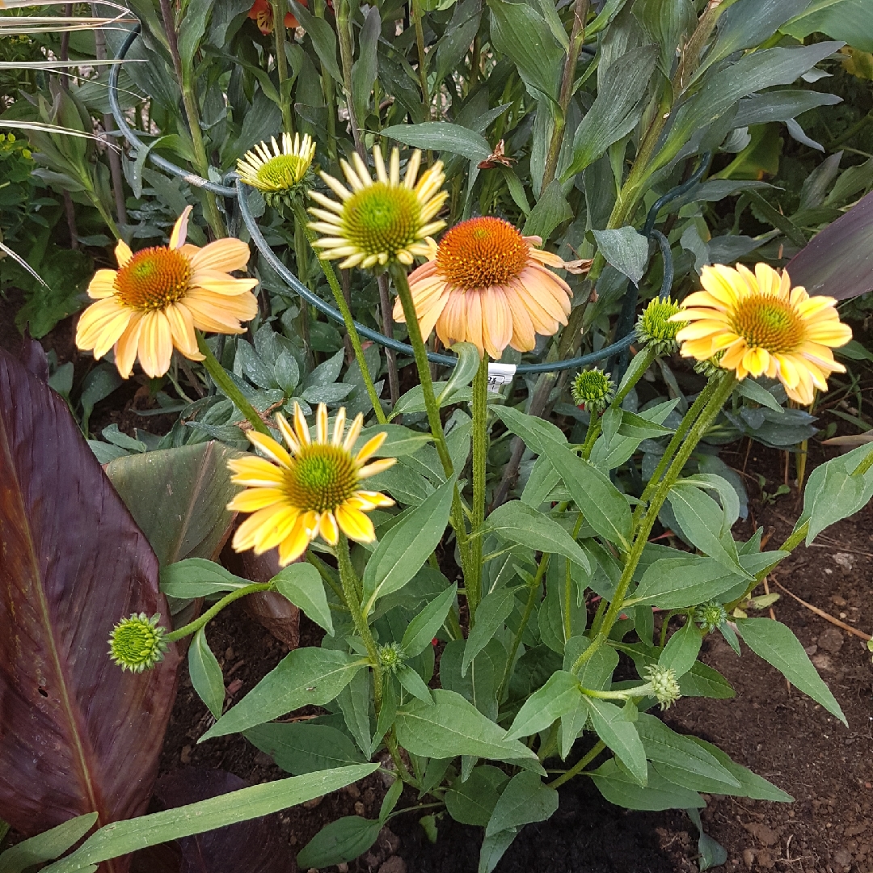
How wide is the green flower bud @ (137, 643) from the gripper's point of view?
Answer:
~27 millimeters
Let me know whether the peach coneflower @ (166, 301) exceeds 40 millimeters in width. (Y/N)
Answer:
Y
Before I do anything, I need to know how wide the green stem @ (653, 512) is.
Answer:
~5 millimeters
